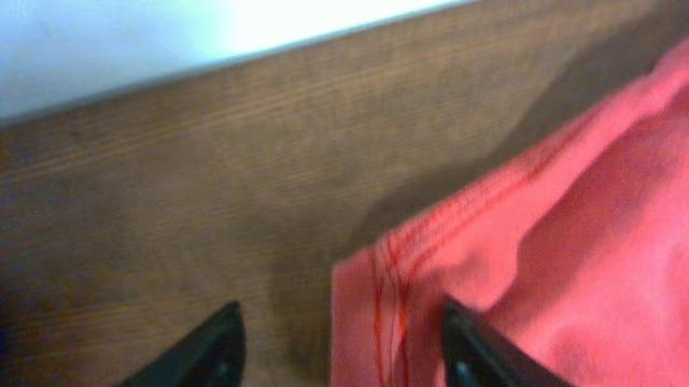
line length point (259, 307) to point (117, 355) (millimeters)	51
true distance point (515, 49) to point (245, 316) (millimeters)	128
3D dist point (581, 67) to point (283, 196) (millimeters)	109
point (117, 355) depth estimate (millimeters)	115
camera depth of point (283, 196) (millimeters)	120
